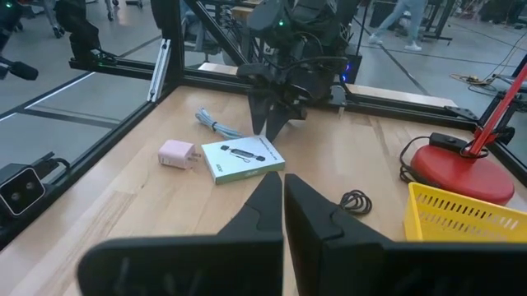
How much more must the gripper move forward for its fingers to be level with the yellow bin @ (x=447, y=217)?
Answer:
20.6cm
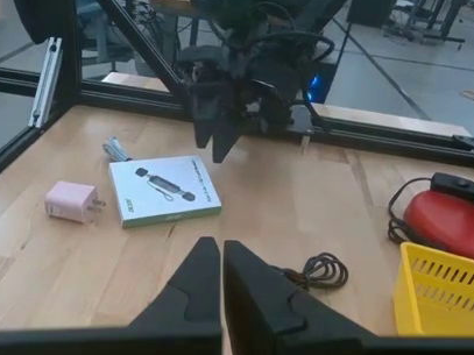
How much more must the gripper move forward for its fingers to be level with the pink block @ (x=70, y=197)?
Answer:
28.5cm
